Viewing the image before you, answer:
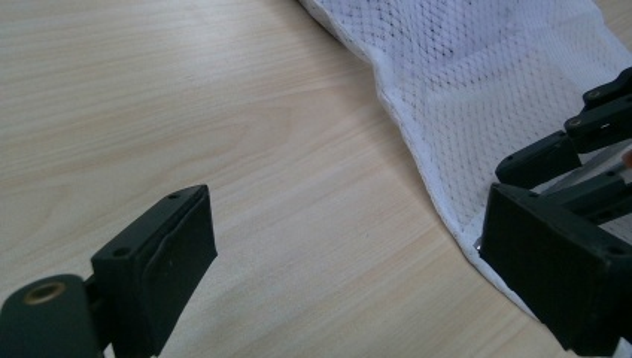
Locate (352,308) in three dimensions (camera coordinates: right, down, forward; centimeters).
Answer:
(1.8, 6.0, 14.9)

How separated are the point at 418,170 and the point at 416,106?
0.125 feet

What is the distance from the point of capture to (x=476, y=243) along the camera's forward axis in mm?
175

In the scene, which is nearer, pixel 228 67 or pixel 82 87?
pixel 82 87

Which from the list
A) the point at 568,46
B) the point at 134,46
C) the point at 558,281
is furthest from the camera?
the point at 568,46

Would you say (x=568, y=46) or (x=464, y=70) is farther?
(x=568, y=46)

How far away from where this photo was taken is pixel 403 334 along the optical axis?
0.485ft

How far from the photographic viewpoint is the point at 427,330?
0.151m

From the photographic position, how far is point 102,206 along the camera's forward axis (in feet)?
0.479

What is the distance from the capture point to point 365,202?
0.177 meters

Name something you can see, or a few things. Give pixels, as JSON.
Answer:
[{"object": "mesh bag", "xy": [476, 96]}]

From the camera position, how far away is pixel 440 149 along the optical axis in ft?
0.660

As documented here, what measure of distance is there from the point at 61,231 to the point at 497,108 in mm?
267

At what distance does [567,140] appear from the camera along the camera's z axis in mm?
175

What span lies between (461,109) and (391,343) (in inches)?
6.23

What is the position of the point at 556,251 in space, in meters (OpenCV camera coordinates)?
(0.052, 0.016, 0.069)

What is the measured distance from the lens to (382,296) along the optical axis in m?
0.154

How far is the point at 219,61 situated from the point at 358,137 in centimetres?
9.9
